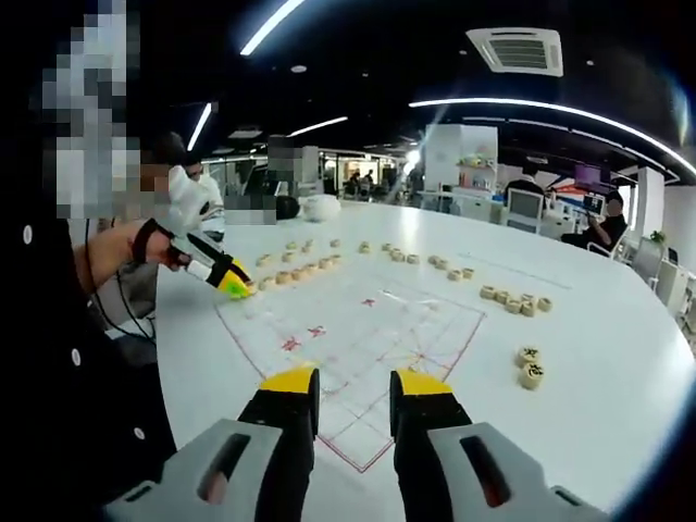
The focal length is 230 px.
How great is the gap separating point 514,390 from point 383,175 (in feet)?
17.94

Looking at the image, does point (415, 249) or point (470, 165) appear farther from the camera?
point (470, 165)

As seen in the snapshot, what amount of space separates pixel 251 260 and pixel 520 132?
5.89 meters

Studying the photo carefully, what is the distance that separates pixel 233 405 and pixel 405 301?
0.24 meters

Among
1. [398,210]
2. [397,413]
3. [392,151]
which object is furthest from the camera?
[392,151]

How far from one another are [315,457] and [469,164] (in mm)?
4233

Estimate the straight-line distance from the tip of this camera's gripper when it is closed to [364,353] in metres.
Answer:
0.09

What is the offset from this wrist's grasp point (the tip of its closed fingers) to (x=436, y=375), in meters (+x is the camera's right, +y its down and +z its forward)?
(0.061, 0.046, 0.050)

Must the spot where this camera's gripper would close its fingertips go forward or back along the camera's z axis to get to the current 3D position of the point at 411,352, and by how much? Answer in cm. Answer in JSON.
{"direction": "forward", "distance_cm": 8.1}

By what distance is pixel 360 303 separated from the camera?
0.30 m

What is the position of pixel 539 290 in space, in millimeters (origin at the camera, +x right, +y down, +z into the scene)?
(333, 52, 313)

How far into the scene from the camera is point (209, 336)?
0.21 meters

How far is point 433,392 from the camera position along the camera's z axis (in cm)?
8.2

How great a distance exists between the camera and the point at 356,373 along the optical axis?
18.5cm

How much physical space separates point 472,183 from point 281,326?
4.02 m

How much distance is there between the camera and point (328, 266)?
16.28 inches

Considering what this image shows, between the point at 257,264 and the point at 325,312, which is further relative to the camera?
the point at 257,264

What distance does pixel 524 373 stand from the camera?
150 mm

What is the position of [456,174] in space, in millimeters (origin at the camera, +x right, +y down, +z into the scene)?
(2033, -1765, 4072)

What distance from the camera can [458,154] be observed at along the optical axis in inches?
156.60

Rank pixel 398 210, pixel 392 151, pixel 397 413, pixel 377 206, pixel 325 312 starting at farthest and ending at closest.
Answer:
pixel 392 151 → pixel 377 206 → pixel 398 210 → pixel 325 312 → pixel 397 413

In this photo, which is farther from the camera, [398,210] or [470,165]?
[470,165]

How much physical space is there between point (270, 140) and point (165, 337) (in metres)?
6.12

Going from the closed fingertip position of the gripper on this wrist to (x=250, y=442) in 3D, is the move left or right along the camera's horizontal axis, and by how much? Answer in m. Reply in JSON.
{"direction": "left", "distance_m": 0.041}

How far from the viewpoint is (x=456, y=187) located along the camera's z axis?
3669 mm

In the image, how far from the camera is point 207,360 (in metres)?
0.18

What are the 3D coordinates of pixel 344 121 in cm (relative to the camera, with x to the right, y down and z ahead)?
(-26.4, -339.0, 478.0)
